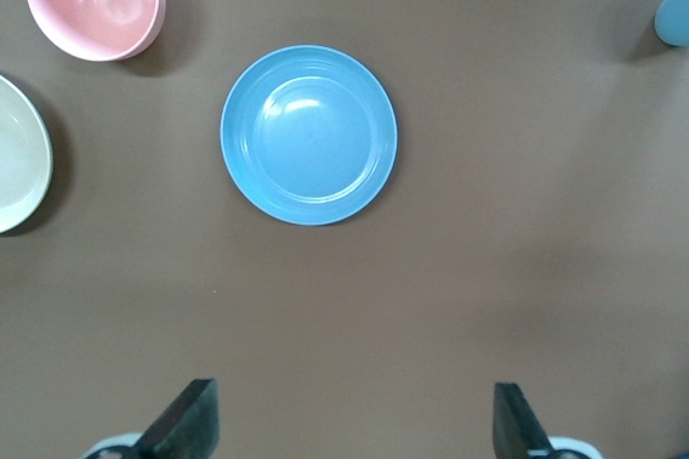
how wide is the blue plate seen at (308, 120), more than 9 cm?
Yes
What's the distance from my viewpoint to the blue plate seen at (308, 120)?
The blue plate seen at (308, 120) sits about 54.6 cm away.
